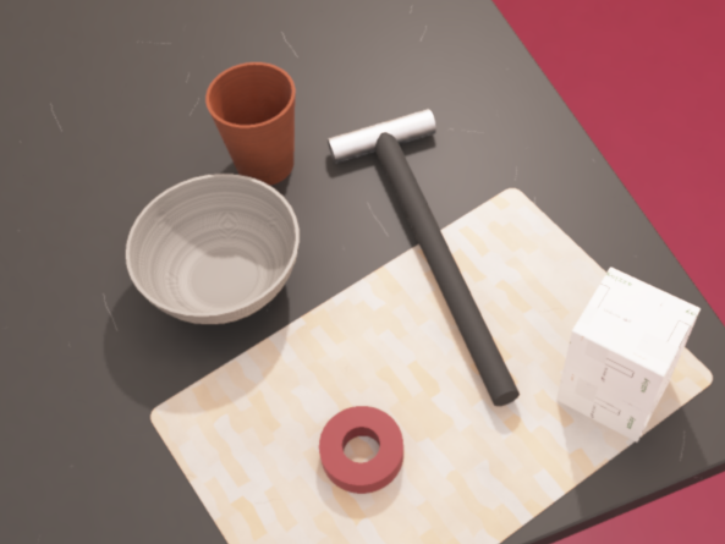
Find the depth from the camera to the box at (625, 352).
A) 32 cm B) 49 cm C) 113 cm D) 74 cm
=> D)
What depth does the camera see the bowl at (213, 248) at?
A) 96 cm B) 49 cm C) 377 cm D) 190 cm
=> A)
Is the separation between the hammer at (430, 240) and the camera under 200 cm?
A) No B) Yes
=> B)
